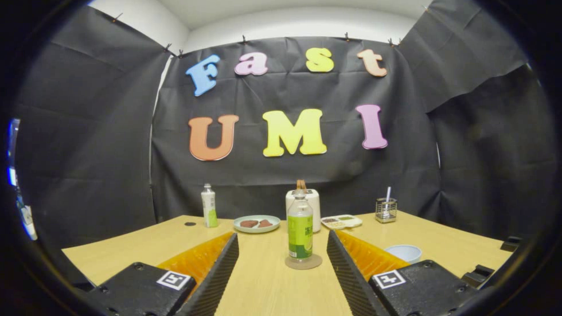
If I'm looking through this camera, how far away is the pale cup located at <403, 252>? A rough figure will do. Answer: 23 cm
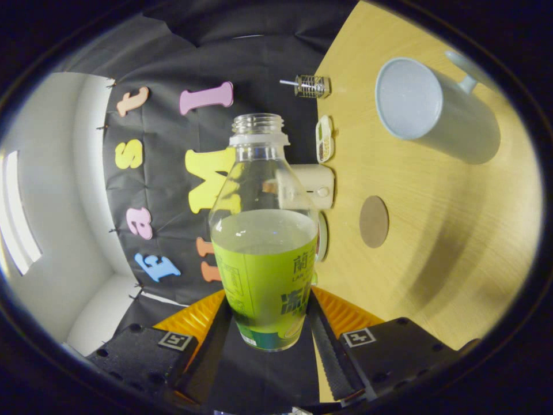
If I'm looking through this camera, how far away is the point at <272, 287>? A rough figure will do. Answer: 8 cm
